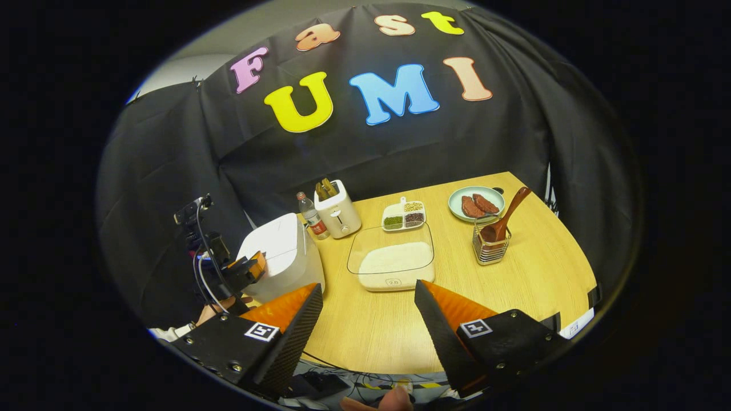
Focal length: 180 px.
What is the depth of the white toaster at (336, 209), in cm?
63.8
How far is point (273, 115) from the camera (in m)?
0.683
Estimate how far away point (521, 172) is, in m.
0.693
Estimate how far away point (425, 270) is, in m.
0.379
